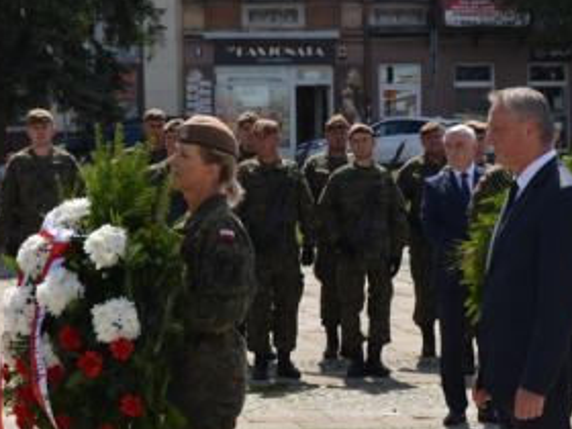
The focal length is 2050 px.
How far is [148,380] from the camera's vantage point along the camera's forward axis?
6753 millimetres

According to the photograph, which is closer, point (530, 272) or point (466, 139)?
point (530, 272)

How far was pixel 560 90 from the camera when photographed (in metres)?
47.2

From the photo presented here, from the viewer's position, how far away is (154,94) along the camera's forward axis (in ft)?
151

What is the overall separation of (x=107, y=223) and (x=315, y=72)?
39536 mm

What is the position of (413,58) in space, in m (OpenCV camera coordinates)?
(2.91, -3.56, 46.71)

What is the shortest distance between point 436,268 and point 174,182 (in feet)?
20.8

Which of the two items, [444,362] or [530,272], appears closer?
[530,272]

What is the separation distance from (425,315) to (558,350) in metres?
9.52

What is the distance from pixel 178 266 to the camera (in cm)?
681

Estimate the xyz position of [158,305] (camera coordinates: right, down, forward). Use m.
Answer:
(-0.42, 0.30, 6.79)

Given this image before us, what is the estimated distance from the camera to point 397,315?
65.9ft

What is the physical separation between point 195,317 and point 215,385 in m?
0.24

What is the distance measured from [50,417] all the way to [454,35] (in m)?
40.2

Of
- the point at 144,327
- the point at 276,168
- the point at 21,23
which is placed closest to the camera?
the point at 144,327

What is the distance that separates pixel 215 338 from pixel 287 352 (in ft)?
27.0

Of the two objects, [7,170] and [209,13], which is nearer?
[7,170]

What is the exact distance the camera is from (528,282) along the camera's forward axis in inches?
273

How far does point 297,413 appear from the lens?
13124 mm

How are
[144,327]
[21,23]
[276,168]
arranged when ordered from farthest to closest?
[21,23], [276,168], [144,327]

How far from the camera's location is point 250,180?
1493cm

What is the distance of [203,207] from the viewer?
22.6ft

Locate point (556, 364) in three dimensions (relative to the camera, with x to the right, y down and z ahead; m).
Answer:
(0.90, 0.50, 6.76)
